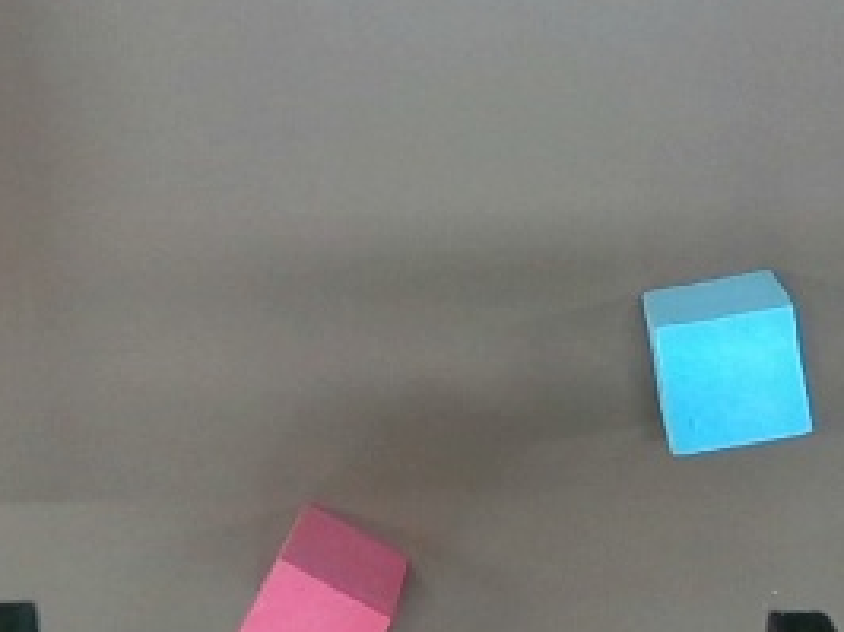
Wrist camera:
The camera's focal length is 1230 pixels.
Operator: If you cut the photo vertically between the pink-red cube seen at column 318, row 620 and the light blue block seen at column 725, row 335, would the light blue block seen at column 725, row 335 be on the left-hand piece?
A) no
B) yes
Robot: A) no
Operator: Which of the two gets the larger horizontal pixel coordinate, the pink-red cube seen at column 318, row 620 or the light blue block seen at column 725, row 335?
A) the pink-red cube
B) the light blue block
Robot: B) the light blue block
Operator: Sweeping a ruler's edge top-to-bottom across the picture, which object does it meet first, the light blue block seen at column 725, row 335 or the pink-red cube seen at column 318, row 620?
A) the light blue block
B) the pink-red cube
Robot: A) the light blue block
